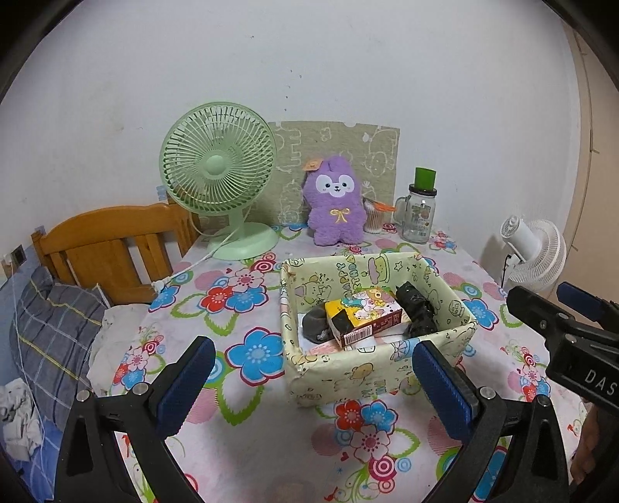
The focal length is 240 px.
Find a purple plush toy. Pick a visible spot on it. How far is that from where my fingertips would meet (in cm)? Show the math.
Where the fingertips would meet: at (311, 332), depth: about 13.1 cm
Purple plush toy: at (332, 191), depth: about 51.6 cm
Ahead = object depth - fingertip depth = 51.6 - 13.1 = 38.5 cm
Right of the fingertips: about 4.5 cm
Down from the fingertips: about -21.4 cm
Straight-line distance = sqrt(ahead^2 + right^2 + down^2) = sqrt(38.5^2 + 4.5^2 + (-21.4)^2) = 44.3 cm
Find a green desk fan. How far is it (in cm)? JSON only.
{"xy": [218, 152], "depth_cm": 33.4}
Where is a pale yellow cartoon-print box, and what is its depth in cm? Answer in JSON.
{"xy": [317, 379], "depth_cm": 17.9}
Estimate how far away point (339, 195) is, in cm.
51.5
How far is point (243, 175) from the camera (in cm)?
37.6
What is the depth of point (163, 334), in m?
0.31
